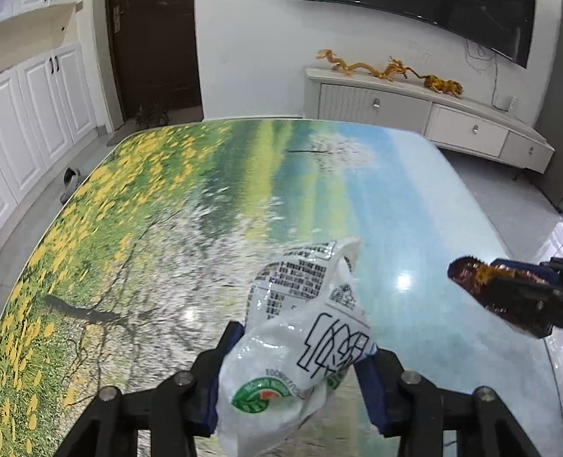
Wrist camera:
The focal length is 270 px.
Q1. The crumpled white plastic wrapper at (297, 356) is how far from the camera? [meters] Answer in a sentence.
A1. Measured from the camera, the crumpled white plastic wrapper at (297, 356) is 0.075 meters away.

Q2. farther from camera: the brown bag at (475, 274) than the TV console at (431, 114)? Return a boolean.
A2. false

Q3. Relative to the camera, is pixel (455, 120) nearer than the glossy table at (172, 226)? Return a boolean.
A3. false

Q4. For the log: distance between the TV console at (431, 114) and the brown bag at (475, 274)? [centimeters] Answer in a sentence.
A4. The TV console at (431, 114) and the brown bag at (475, 274) are 136.3 centimeters apart.

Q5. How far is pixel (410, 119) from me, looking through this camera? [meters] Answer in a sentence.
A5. The estimated depth of pixel (410, 119) from the camera is 1.168 meters.

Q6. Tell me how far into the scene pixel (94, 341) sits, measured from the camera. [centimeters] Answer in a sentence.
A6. Pixel (94, 341) is at a depth of 16.0 centimeters.

